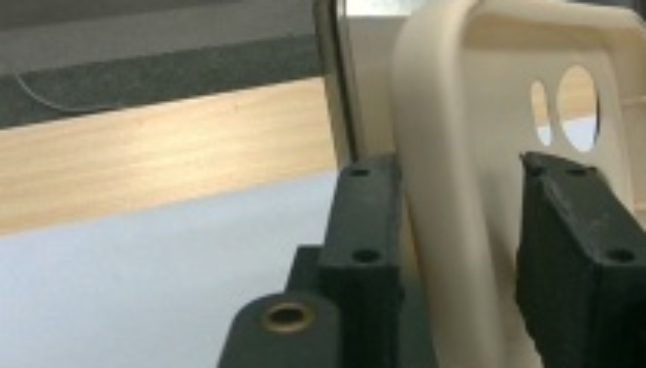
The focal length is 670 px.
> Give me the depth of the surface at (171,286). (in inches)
9.9
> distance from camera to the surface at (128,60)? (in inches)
61.2
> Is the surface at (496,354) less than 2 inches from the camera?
no
